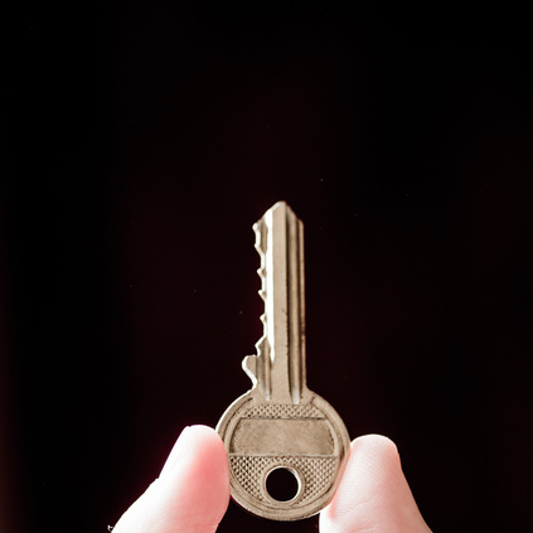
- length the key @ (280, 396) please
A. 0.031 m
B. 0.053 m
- B.
